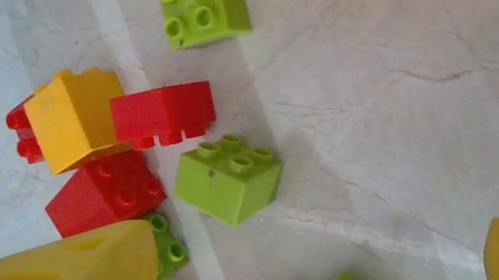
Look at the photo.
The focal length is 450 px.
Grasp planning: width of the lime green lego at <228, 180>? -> About 4.4 centimetres, judging by the image.
